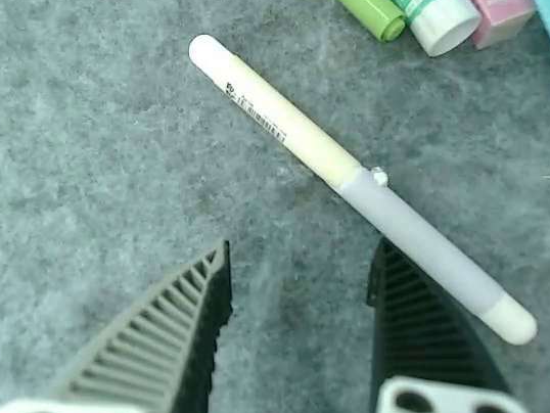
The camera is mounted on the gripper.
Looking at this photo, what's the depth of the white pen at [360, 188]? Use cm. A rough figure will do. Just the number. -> 15
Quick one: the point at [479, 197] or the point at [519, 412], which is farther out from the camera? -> point at [479, 197]
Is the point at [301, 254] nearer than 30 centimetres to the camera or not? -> Yes.
